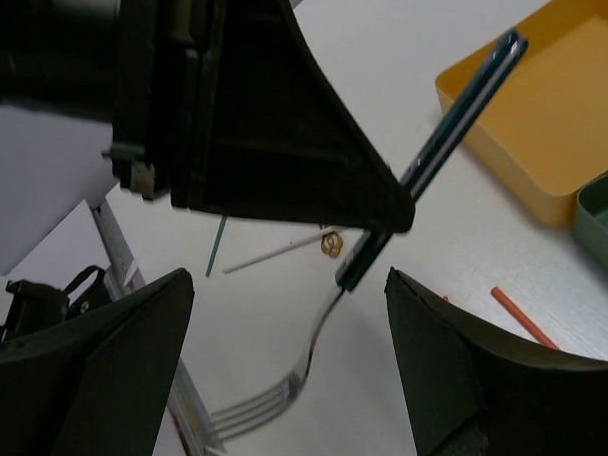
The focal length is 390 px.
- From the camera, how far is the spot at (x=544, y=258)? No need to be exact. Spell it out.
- Thirty-three centimetres.
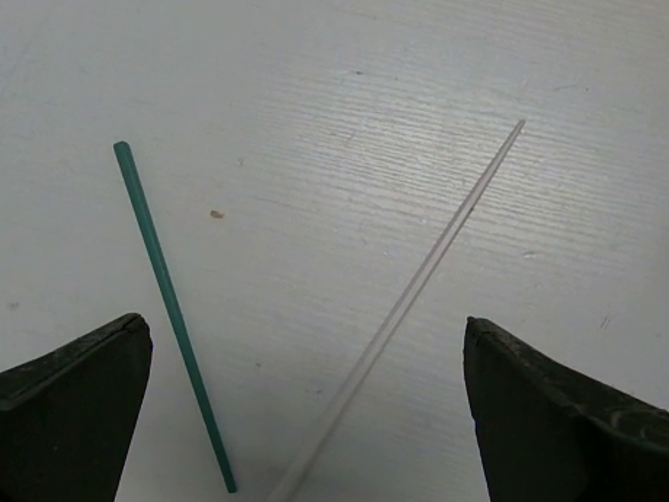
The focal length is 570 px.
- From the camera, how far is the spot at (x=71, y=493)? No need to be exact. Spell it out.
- Ten centimetres.
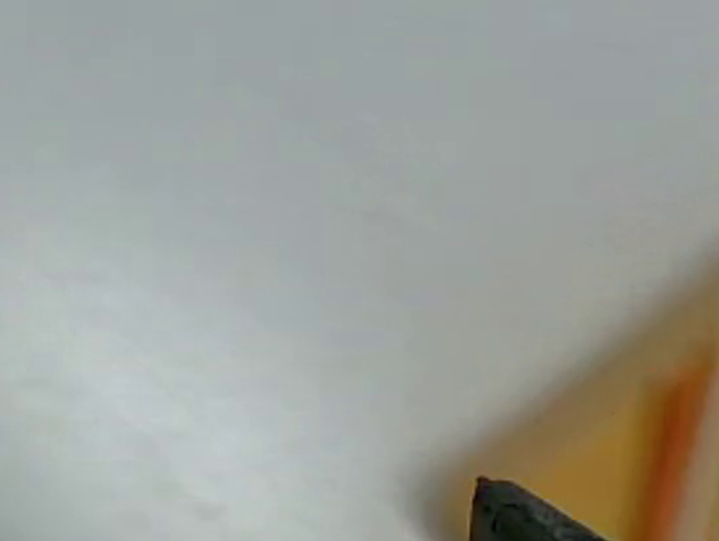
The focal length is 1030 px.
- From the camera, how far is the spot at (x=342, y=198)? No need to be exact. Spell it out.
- Forty-one centimetres.
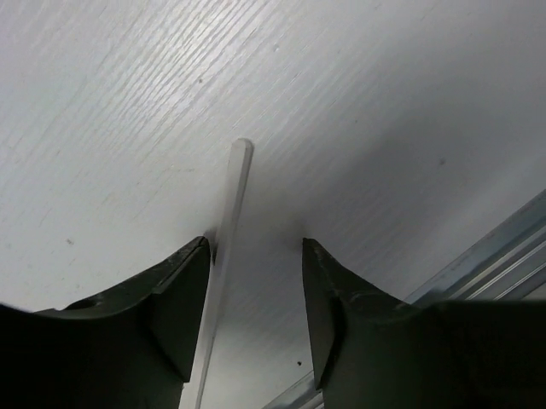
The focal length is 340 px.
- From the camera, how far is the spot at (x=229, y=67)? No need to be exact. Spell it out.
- Thirteen centimetres.
